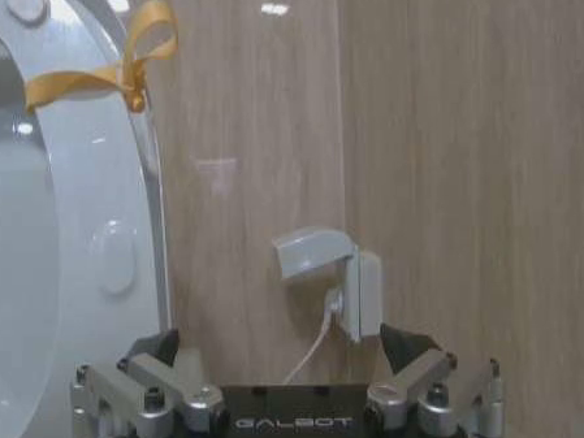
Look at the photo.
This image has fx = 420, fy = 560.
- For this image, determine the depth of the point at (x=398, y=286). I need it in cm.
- It's about 57.5 cm away.
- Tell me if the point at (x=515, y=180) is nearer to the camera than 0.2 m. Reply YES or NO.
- NO
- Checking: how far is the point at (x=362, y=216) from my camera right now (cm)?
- Somewhere near 68.4 cm.
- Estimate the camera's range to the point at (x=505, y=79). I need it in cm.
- I'd say 36.4 cm.
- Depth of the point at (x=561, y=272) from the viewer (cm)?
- Estimated at 31.7 cm.
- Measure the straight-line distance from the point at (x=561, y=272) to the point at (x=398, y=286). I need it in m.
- Just about 0.266 m.
